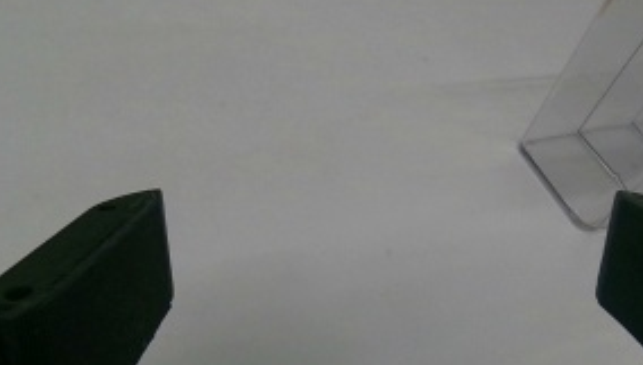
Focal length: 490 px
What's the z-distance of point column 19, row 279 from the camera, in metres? About 0.067 metres
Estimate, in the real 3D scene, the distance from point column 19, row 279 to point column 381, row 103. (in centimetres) About 21.0 centimetres
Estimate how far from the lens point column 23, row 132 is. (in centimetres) About 21.0 centimetres
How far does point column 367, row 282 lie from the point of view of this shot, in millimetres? About 184 millimetres
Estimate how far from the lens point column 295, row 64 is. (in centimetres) About 26.7 centimetres
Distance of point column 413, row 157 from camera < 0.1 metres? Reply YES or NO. NO
